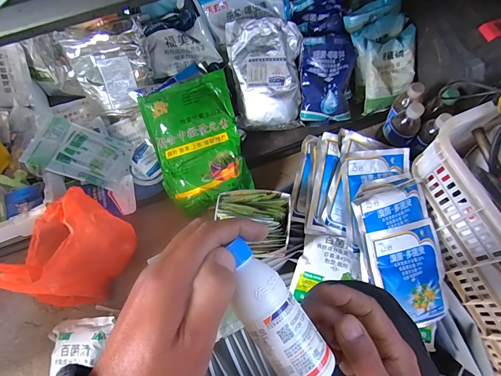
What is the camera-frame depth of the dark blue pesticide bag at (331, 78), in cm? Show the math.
Edge pixels: (327, 35), (327, 120)
Actual span across the line of sight ≈ 21.5 cm
Span in the image = 120 - 35 = 85 px
Focal length ≈ 320 px
Distance = focal length × actual span / span in the image = 320 × 21.5 / 85 = 80.9 cm
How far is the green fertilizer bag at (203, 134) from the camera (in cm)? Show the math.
Edge pixels: (176, 84), (213, 206)
Actual span across the line of sight ≈ 31.2 cm
Span in the image = √((213 - 176)² + (206 - 84)²) = 127 px
Distance = focal length × actual span / span in the image = 320 × 31.2 / 127 = 78.6 cm
